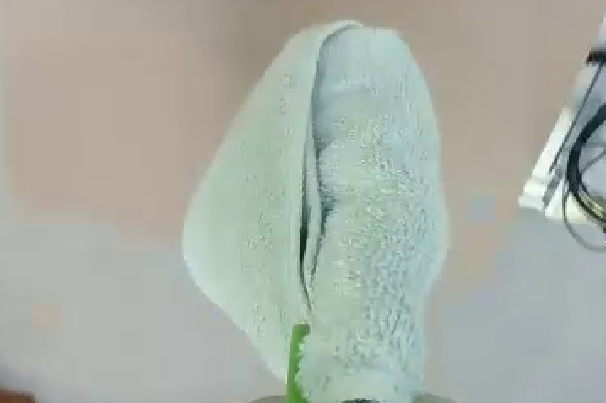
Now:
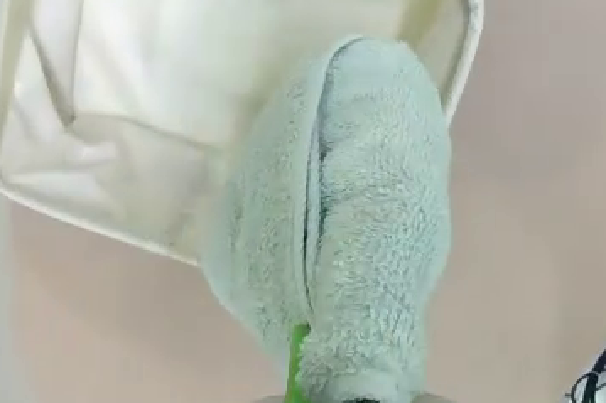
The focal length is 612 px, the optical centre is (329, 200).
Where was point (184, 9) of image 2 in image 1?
out of view
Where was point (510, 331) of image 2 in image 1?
[481, 65]
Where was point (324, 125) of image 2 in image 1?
moved
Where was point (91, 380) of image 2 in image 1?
[79, 161]
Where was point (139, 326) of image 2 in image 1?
[122, 87]
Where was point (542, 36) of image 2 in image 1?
out of view
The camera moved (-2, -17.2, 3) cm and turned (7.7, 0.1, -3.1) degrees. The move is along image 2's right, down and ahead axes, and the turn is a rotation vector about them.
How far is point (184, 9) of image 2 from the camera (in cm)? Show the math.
In image 1: out of view, so can't triangulate
Depth ≈ 42.8 cm
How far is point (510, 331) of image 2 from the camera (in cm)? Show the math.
In image 1: (481, 65)
Lens distortion: too large to triangulate
Depth ≈ 56.4 cm
